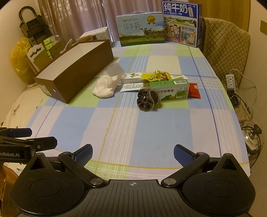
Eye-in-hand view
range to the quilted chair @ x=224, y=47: 58.0 centimetres
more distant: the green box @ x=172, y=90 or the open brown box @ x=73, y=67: the open brown box
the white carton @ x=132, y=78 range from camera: 43.3 centimetres
